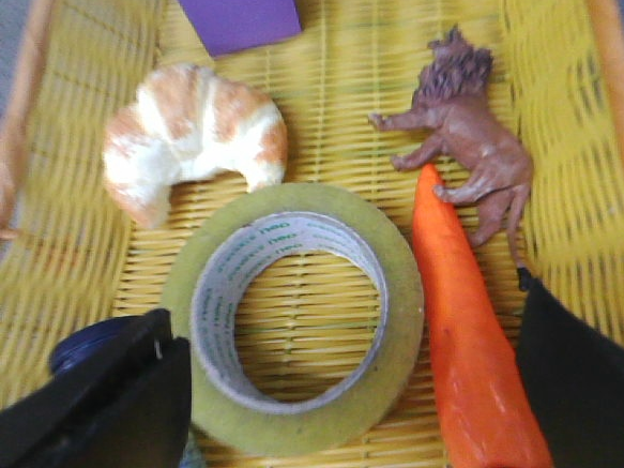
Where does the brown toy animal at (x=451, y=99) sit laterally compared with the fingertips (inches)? Right: 2.0 inches.
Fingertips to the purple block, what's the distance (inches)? 9.0 inches.
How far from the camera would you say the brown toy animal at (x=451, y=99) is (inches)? 10.4 inches.
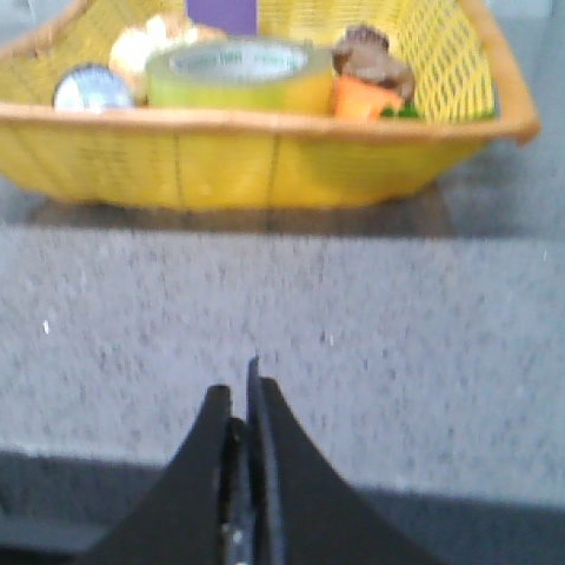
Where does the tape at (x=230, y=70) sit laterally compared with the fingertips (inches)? Left: 0.3 inches.
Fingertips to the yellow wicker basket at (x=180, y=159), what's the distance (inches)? 7.1 inches.
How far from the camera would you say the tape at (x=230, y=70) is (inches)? 15.4 inches.
